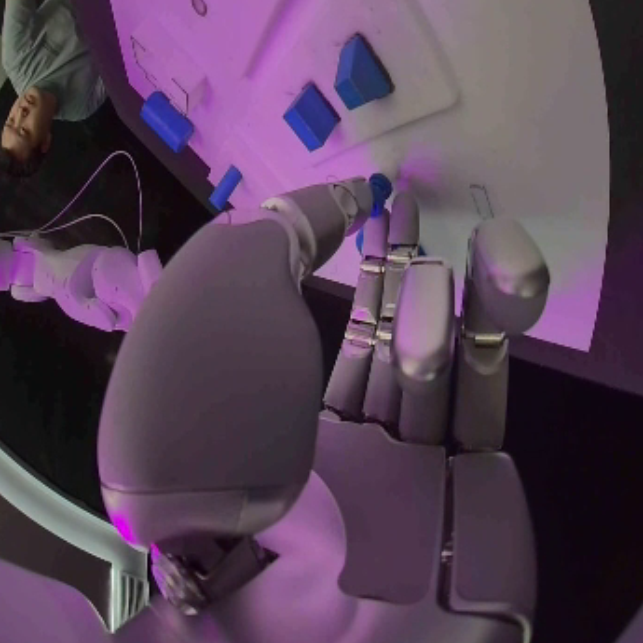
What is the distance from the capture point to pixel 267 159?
8.16 inches

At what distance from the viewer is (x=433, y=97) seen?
0.07m

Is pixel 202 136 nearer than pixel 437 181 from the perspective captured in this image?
No

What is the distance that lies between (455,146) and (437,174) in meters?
0.02

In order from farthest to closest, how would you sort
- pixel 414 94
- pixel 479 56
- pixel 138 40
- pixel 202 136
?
1. pixel 202 136
2. pixel 138 40
3. pixel 414 94
4. pixel 479 56

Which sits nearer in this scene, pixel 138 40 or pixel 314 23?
pixel 314 23

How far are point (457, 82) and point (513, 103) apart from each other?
0.02m

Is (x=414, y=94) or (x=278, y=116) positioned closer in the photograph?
(x=414, y=94)

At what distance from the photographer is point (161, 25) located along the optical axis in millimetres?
110

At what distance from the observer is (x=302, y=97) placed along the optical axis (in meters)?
0.10

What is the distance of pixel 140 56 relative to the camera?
0.13 m

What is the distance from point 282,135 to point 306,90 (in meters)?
0.07

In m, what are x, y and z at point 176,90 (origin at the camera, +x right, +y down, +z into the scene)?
(-0.119, -0.147, 0.149)

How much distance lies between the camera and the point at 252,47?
97 millimetres

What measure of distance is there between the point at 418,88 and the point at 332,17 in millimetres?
39

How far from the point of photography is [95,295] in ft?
1.04

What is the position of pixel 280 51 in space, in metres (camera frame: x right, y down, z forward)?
(-0.020, -0.109, 0.098)

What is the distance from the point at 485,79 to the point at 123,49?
0.36m

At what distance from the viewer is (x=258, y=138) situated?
18.6cm

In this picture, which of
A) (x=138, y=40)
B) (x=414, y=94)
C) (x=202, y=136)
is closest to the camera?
(x=414, y=94)

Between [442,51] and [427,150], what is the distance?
4.5 cm

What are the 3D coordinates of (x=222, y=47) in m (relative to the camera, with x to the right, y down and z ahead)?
(-0.058, -0.127, 0.106)

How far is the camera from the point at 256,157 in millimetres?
214
